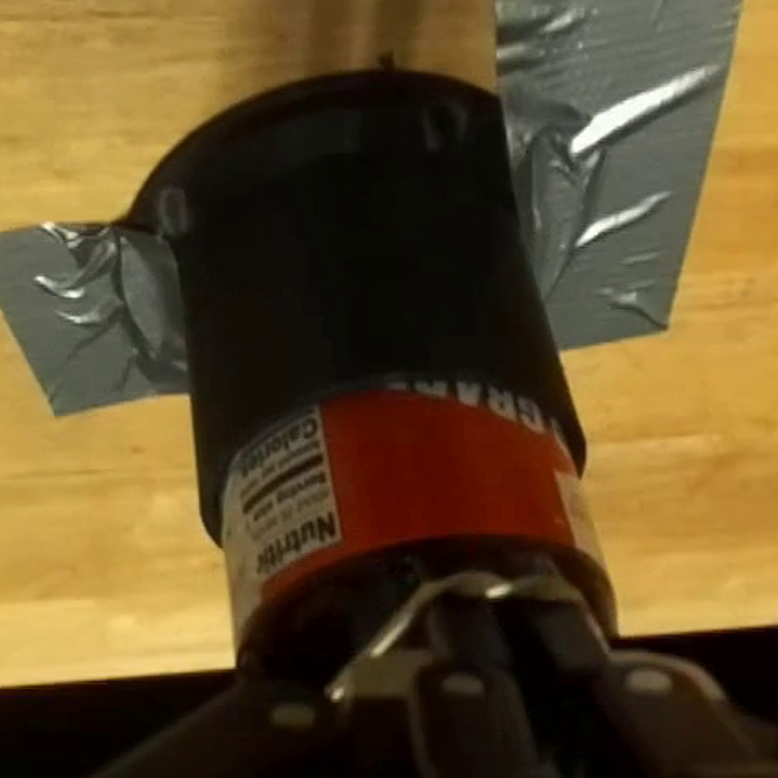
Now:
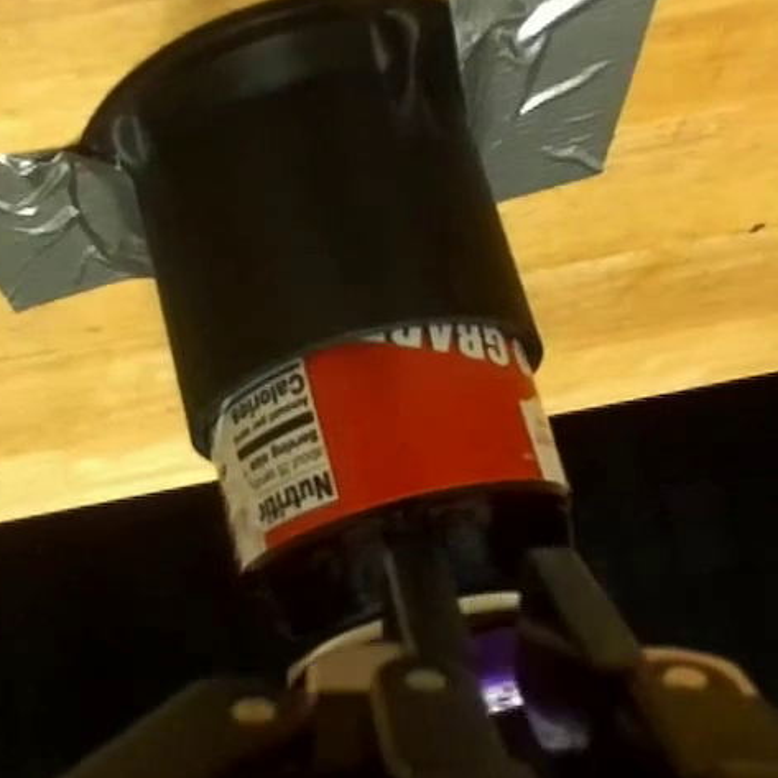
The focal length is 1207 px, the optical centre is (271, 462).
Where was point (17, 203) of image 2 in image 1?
[62, 282]
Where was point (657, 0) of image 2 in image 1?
[717, 126]
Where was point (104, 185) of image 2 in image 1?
[148, 269]
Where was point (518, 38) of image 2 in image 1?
[573, 149]
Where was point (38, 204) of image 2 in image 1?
[83, 287]
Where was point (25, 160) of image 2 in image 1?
[72, 231]
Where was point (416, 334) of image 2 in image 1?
[442, 386]
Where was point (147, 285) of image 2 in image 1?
[191, 403]
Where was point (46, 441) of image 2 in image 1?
[81, 587]
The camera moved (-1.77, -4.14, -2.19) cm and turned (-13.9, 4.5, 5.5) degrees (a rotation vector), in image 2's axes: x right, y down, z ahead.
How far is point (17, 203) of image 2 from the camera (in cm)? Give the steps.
In image 1: (62, 282)
Lens distortion: small
Without the rotation = (62, 282) rotated by (13.9, -4.5, -5.5) degrees = (-88, -13)
Shift in y = -13 - 203 = -216 px
Pixels from centre = -13 - 462 = -475 px
Depth = (focal length * move down - pixels from centre * move ahead) / shift = (1207 * (-4.14) - (-475) * (-2.19)) / (-216) = (-4996.98 - 1040.25) / (-216) = -6037.23 / (-216) = 28.0 cm
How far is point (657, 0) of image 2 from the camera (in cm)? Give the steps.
In image 1: (717, 126)
Lens distortion: small
Without the rotation = (717, 126) rotated by (13.9, -4.5, -5.5) degrees = (602, -248)
Shift in y = -248 - 0 = -248 px
Pixels from centre = -248 - 462 = -710 px
Depth = (focal length * move down - pixels from centre * move ahead) / shift = (1207 * (-4.14) - (-710) * (-2.19)) / (-248) = (-4996.98 - 1554.9) / (-248) = -6551.88 / (-248) = 26.4 cm
